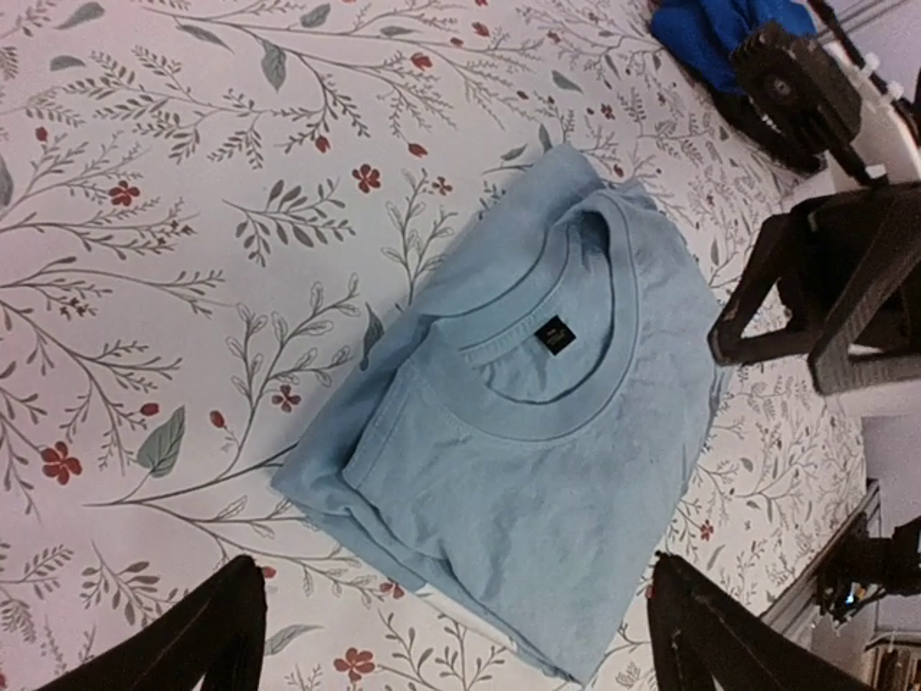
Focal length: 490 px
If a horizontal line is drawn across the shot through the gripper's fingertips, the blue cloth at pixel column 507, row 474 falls above it.
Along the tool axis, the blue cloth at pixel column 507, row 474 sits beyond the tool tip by 5 in.
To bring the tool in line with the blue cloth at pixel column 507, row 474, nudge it right.
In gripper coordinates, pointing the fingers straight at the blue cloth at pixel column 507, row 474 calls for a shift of 1 in right and 3 in down.
